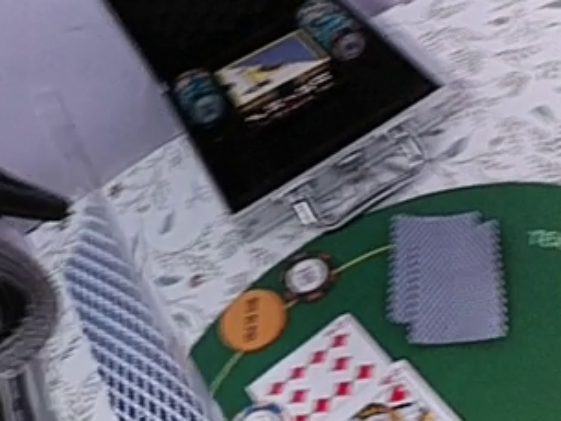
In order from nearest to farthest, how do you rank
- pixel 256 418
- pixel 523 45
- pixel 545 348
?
pixel 545 348
pixel 256 418
pixel 523 45

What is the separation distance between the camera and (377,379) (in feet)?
1.283

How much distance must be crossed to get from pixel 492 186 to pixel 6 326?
1.226 feet

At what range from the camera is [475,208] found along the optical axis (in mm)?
442

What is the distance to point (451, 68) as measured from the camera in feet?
1.753

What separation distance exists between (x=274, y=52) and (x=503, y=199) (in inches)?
10.53

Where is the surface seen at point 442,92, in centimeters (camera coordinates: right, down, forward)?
(12.9, -9.3, 48.1)

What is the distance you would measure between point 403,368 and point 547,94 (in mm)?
258

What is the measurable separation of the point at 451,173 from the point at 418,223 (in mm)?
56

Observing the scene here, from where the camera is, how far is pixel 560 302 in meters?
0.376

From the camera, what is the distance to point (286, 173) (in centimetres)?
48.3

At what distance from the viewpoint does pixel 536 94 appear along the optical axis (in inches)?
19.09

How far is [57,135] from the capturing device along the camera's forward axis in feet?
2.043

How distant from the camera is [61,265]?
55.9 cm

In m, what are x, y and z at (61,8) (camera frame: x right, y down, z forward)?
(-0.204, -0.189, 0.542)

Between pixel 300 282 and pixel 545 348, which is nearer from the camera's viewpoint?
pixel 545 348

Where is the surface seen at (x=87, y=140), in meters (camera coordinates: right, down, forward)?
(-0.204, -0.074, 0.641)

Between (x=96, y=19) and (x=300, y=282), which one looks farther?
(x=96, y=19)

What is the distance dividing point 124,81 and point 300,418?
0.389 metres

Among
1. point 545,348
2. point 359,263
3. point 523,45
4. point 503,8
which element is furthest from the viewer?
point 503,8

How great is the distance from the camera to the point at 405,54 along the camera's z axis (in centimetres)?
51.8
